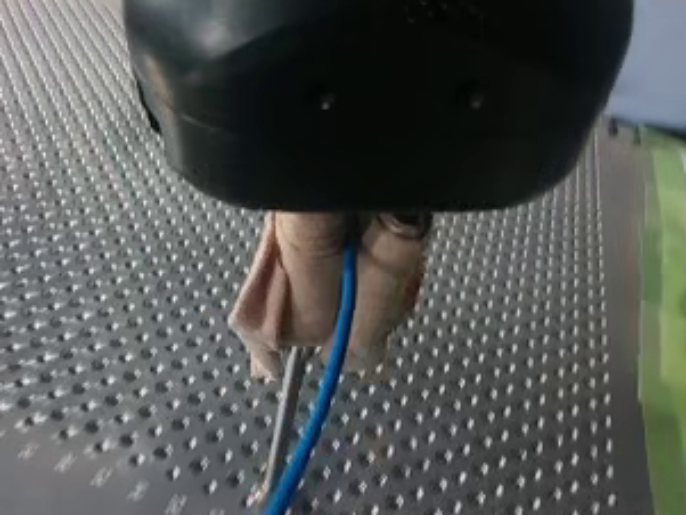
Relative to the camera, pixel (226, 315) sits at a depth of 442 mm.
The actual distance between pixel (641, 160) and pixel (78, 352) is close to 610 mm.
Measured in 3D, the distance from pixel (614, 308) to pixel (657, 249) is 115 mm.
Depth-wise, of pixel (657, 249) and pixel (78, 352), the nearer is pixel (78, 352).
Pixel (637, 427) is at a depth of 432 mm.
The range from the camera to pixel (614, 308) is 527 mm.
